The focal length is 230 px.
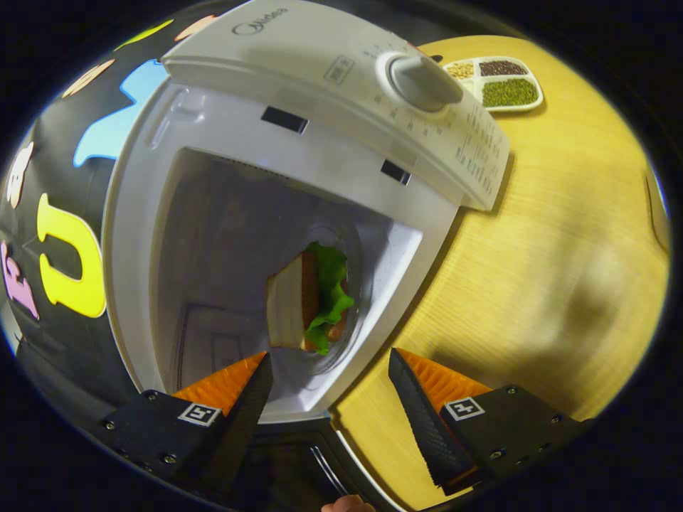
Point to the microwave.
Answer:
[324,78]

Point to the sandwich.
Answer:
(306,298)

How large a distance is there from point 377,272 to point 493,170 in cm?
14.5

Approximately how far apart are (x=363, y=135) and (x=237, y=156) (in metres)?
0.064

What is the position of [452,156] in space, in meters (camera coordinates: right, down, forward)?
(0.067, -0.067, 0.111)

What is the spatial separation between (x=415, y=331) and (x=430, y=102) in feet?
0.726

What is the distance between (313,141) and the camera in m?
0.098

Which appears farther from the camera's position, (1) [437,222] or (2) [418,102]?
(1) [437,222]

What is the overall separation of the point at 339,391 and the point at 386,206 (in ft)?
0.784

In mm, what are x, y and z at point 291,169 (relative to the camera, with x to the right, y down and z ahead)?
(-24, -48, 102)

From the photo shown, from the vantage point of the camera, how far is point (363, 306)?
8.42 inches

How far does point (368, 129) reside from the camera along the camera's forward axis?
9.5cm

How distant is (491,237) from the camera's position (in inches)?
6.61

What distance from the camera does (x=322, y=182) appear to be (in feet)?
0.370

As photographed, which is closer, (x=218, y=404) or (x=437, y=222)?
(x=218, y=404)

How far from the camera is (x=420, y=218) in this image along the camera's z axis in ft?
0.530

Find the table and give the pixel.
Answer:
[551,235]

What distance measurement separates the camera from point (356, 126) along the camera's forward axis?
9.5cm

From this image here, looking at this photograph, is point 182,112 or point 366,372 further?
point 366,372

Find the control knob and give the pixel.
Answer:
(421, 78)

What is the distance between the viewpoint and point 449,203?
0.164 meters
